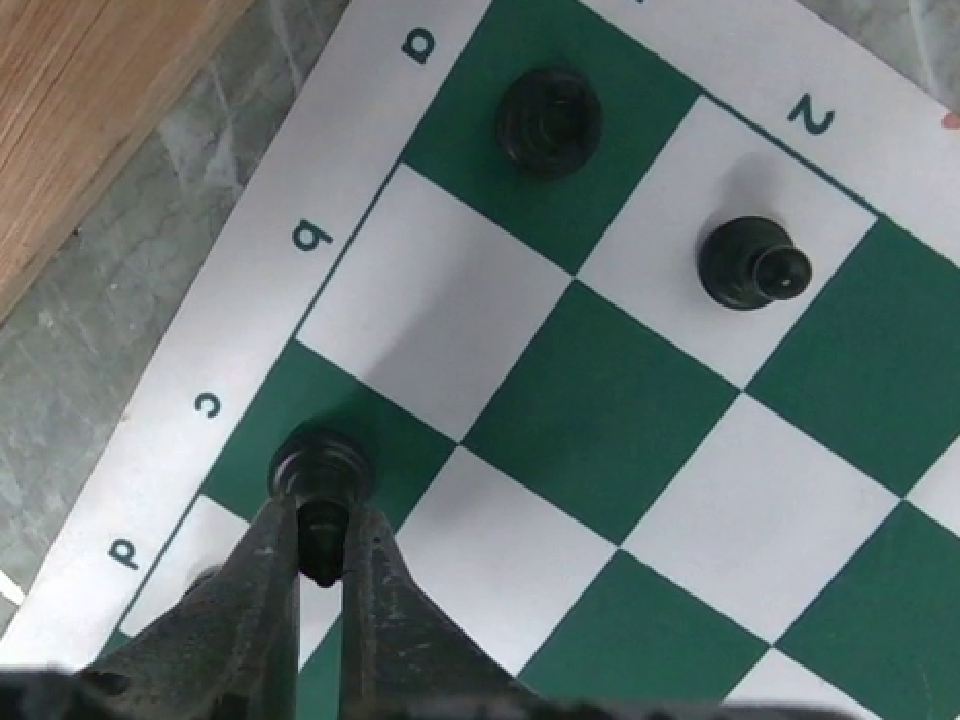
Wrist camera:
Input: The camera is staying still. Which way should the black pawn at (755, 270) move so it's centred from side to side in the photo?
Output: left
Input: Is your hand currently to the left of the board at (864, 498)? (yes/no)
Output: Yes.
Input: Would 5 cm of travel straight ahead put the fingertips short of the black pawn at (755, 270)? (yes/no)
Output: No.
